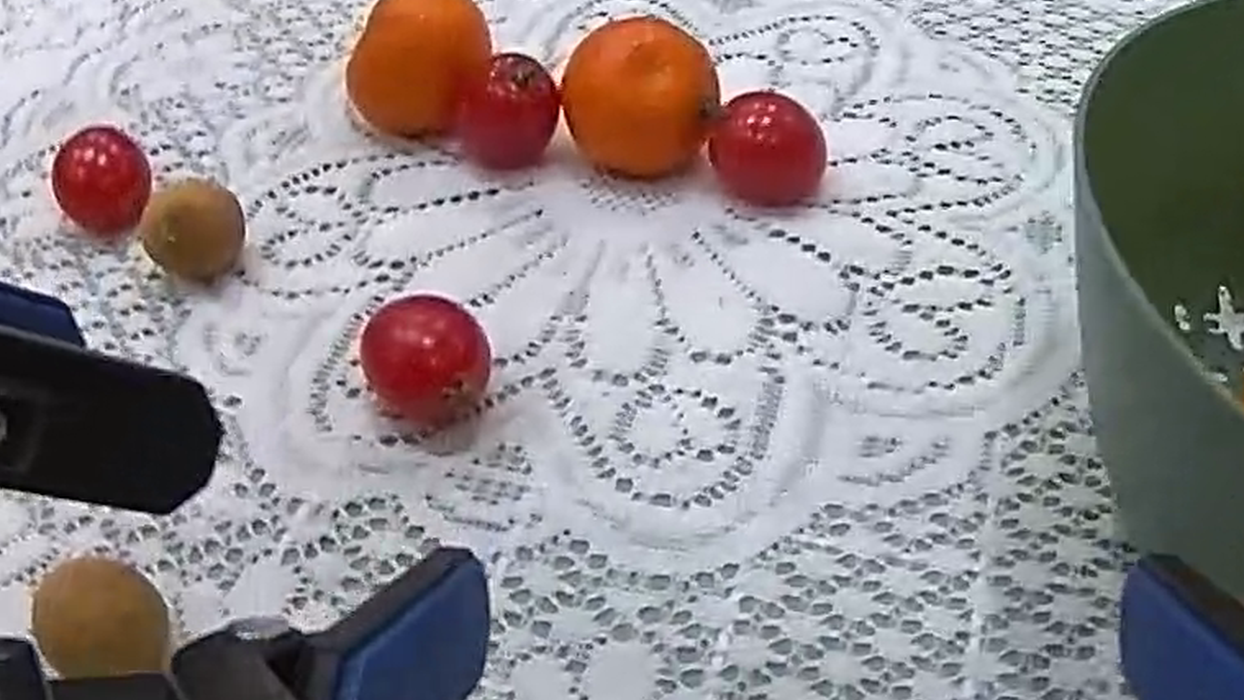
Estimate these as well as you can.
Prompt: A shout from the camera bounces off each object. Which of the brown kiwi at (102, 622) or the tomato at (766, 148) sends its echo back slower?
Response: the tomato

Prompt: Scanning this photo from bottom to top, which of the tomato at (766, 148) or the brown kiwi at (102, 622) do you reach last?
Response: the tomato

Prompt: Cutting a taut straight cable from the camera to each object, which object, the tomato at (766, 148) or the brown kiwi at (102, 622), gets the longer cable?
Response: the tomato

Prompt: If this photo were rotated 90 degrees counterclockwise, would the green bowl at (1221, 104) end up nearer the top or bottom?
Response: top

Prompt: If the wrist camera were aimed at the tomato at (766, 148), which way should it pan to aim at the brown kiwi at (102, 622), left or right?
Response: left

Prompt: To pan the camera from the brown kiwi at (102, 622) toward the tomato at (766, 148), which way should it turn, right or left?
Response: right

